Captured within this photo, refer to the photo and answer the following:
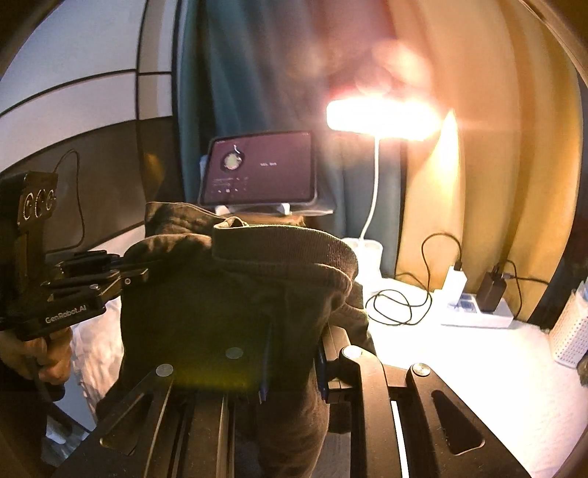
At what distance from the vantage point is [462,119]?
206mm

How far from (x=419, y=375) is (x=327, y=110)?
1.076 feet

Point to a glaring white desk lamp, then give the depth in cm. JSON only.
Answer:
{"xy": [382, 118], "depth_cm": 26.5}

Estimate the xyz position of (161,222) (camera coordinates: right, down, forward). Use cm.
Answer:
(-11.9, -2.7, 18.1)

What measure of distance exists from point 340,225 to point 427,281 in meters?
0.22

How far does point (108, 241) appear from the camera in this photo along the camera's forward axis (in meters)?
0.36

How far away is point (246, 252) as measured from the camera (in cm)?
9.3

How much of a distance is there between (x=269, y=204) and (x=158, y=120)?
0.35 meters

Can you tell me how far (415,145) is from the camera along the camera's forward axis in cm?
29.6

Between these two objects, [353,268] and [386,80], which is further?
[386,80]

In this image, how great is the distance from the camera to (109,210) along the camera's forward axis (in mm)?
351

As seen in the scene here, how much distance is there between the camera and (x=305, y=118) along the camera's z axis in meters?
0.41

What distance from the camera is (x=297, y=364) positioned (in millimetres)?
88

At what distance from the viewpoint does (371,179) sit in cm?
37.3

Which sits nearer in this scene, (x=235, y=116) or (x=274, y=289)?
(x=274, y=289)

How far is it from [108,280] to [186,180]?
0.41 m

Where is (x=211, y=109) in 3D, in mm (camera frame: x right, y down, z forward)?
(-220, -388, 497)

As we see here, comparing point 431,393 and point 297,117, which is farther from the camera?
point 297,117
